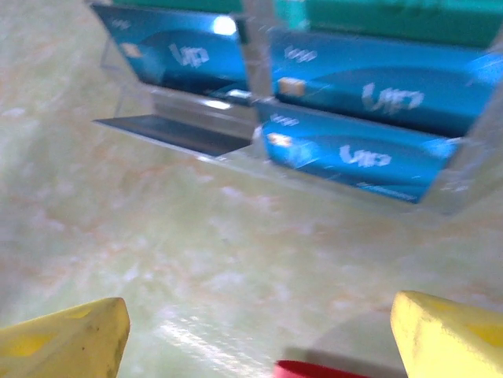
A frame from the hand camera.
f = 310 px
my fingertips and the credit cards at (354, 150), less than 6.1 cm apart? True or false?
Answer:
false
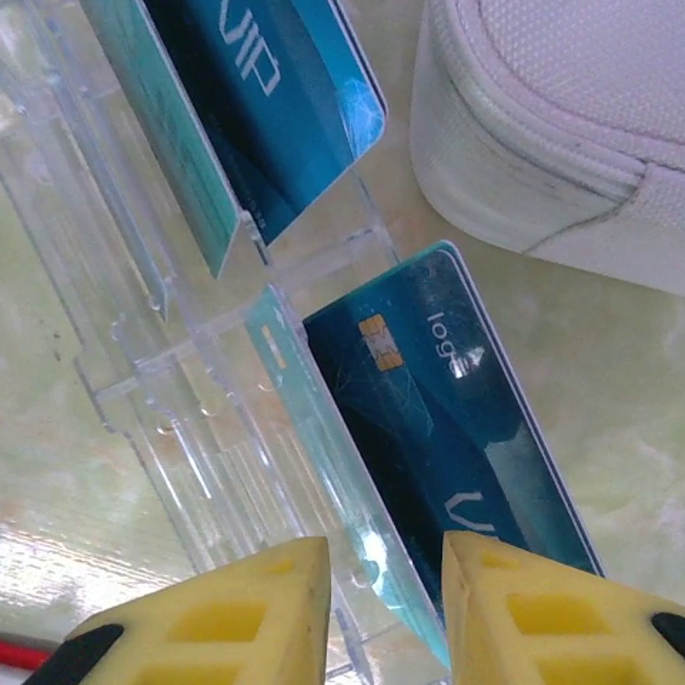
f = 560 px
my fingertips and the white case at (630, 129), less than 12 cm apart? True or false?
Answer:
true
